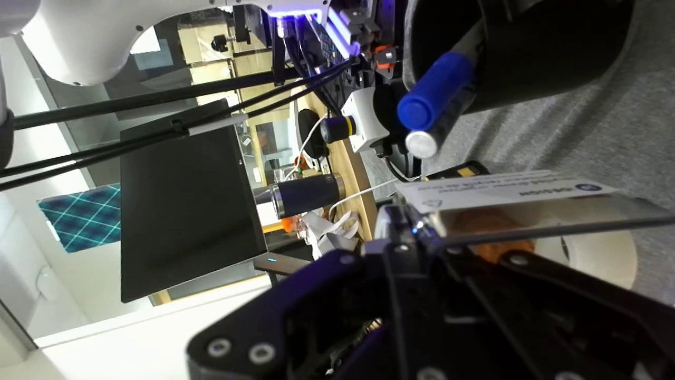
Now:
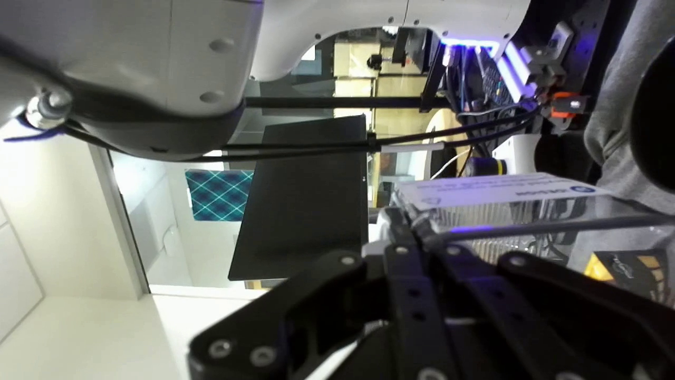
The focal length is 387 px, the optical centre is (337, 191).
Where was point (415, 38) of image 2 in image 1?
[253, 14]
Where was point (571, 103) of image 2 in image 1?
[386, 55]
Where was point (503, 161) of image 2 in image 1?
[350, 117]
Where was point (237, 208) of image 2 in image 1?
[115, 226]
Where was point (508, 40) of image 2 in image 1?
[328, 5]
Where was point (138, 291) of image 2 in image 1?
[21, 351]
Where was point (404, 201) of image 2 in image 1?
moved
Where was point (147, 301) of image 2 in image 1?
[37, 357]
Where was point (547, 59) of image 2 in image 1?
[362, 18]
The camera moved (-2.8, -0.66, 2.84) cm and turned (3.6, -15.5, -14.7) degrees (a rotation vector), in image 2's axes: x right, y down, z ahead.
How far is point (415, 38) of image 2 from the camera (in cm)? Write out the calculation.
In image 1: (253, 14)
Lens distortion: small
With the camera's turn undone = (253, 14) rotated by (-3.6, 15.5, 14.7) degrees = (402, 42)
Shift in x = 402 - 415 = -13 px
Pixels from centre = 402 - 337 = 65 px
Depth = (focal length * move right - pixels from centre * move ahead) / shift = (387 * (-2.8) - 65 * 2.84) / (-13) = (-1083.6 - 184.6) / (-13) = -1268.2 / (-13) = 97.6 cm
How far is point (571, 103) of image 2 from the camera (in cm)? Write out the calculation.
In image 1: (386, 55)
Lens distortion: small
With the camera's turn undone = (386, 55) rotated by (-3.6, 15.5, 14.7) degrees = (529, 103)
Shift in x = 529 - 571 = -42 px
Pixels from centre = 529 - 337 = 192 px
Depth = (focal length * move right - pixels from centre * move ahead) / shift = (387 * (-2.8) - 192 * 2.84) / (-42) = (-1083.6 - 545.28) / (-42) = -1628.88 / (-42) = 38.8 cm
